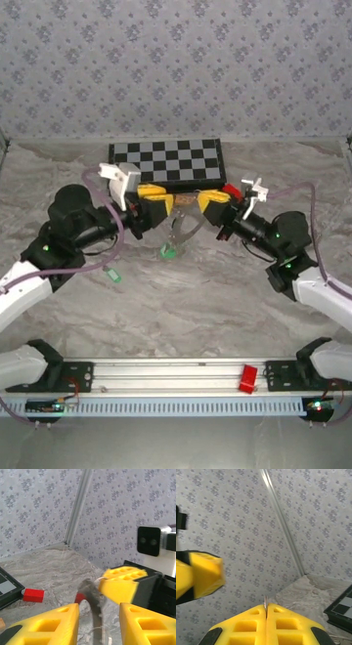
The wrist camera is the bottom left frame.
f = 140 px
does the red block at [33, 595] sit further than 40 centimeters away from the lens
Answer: Yes
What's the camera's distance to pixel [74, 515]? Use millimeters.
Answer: The camera is 852 millimeters from pixel [74, 515].
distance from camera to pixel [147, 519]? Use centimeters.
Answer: That's 65.2 centimeters.
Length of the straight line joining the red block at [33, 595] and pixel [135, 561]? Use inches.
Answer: Around 20.0 inches.
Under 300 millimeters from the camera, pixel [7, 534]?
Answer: No
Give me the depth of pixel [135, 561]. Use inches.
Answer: Depth: 29.0 inches.
